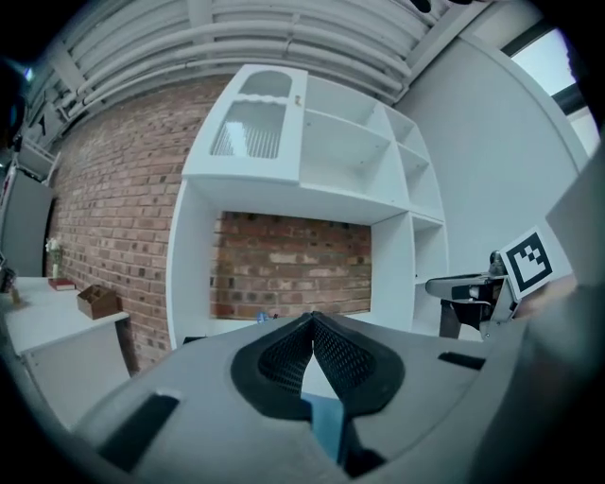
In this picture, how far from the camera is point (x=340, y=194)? ~374 mm
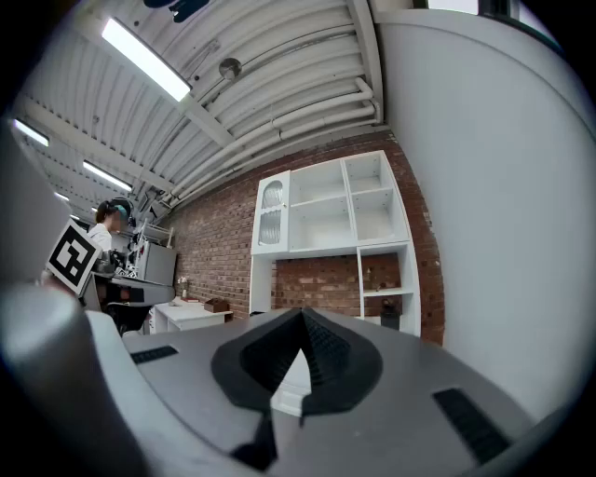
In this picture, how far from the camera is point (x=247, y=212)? ~1541 mm
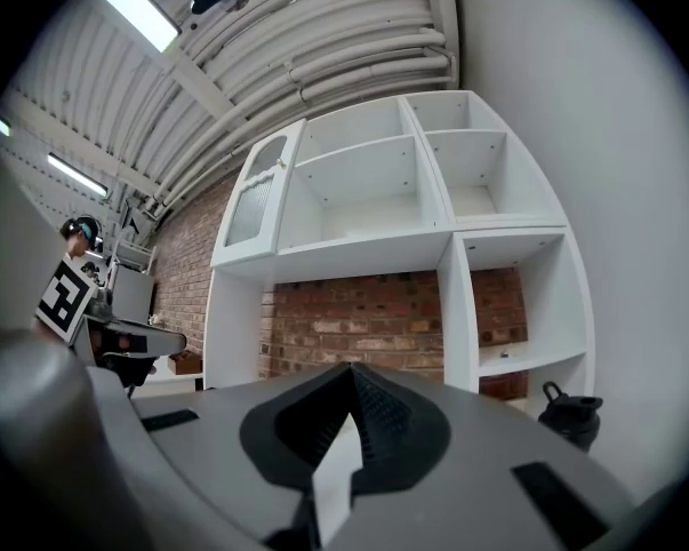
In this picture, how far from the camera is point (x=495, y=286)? ~458 mm
